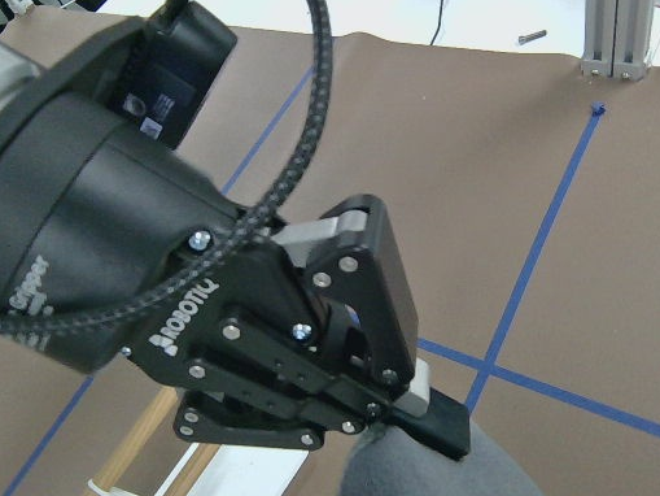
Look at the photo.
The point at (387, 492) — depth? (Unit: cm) about 20.6 cm
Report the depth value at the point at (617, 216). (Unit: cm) about 58.1 cm
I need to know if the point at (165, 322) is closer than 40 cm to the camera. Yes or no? yes
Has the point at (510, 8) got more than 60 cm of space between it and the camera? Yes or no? yes
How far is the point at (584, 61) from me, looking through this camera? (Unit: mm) about 680 mm
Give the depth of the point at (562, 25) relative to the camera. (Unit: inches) about 35.6 in
